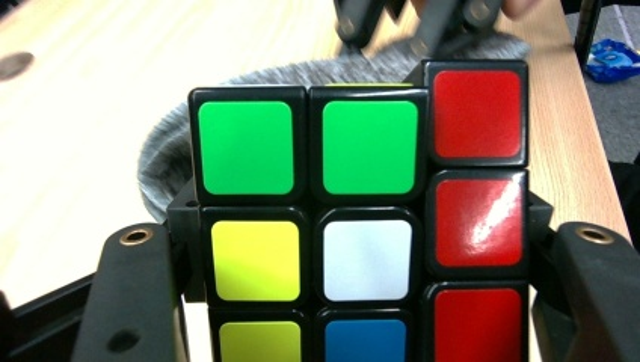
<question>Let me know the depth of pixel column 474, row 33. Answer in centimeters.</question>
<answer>It's 12.3 cm away.</answer>
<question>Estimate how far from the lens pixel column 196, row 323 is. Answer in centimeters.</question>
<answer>That's 17.0 cm.</answer>
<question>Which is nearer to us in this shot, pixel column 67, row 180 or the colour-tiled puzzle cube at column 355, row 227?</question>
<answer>Looks like the colour-tiled puzzle cube at column 355, row 227.</answer>
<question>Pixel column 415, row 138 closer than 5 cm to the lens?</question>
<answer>No</answer>
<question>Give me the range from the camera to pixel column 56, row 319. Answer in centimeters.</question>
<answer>Its depth is about 6.4 cm.</answer>
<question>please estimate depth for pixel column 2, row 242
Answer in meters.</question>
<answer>About 0.214 m from the camera.</answer>
